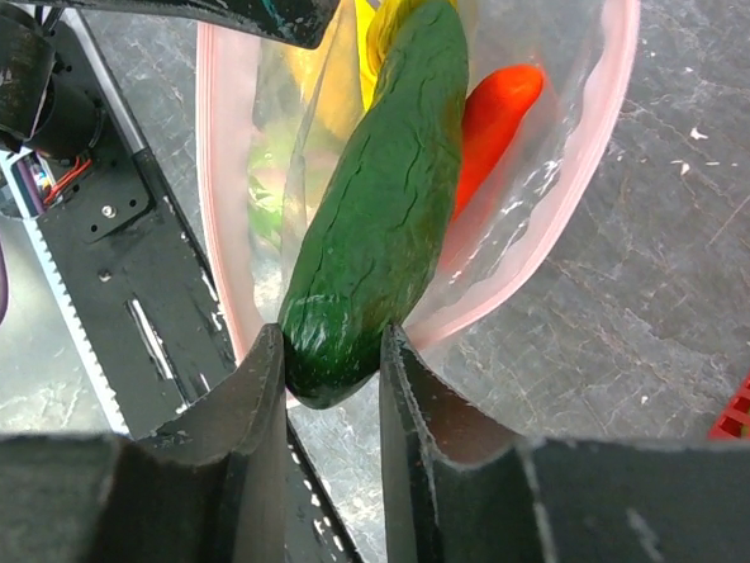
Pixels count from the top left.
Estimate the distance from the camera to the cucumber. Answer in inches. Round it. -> 6
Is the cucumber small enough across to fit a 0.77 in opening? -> no
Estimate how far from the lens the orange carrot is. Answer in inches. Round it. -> 7
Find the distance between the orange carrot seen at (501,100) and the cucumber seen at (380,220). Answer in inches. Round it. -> 3
